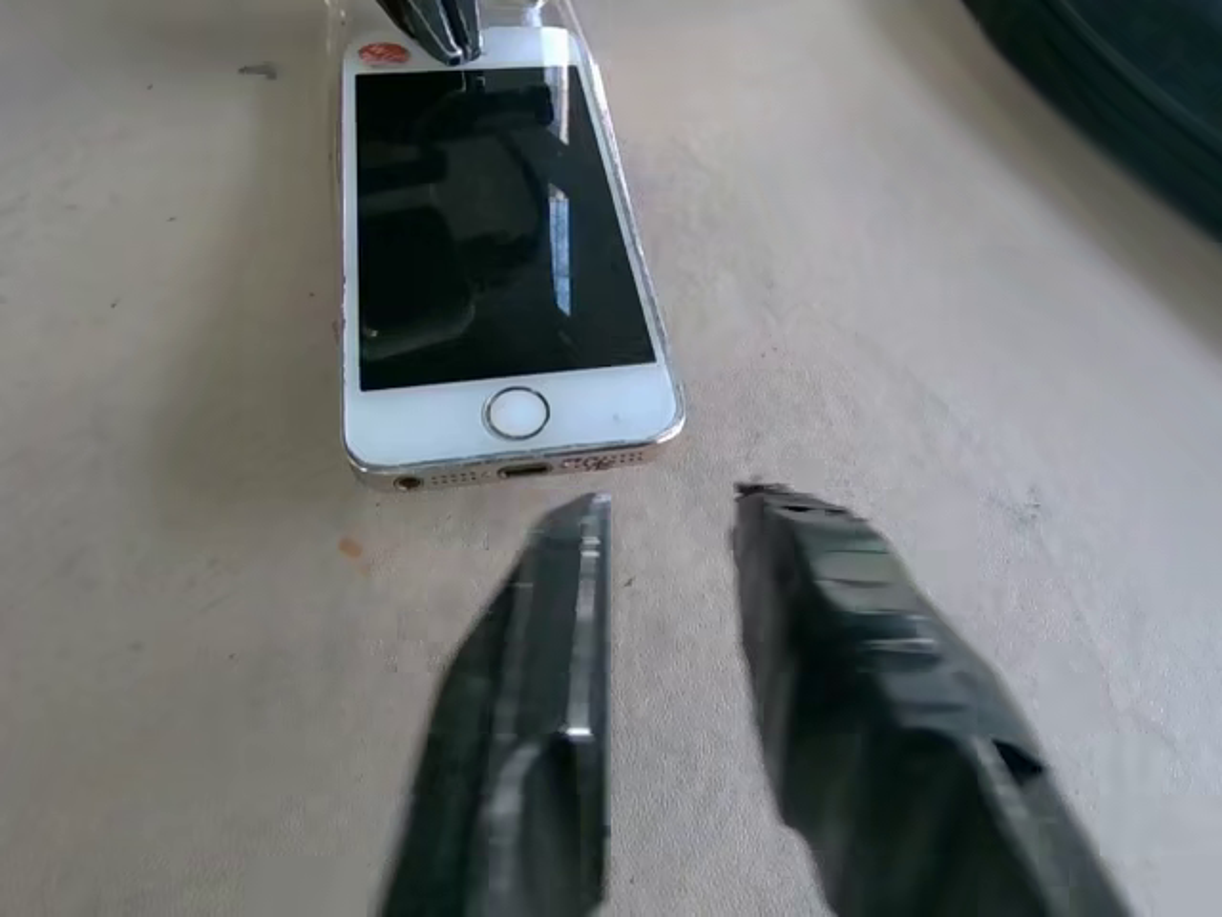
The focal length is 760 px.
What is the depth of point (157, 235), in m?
0.154
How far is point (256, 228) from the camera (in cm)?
15.7
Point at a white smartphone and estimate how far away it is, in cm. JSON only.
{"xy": [506, 339], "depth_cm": 13.3}
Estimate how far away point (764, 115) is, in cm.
18.8
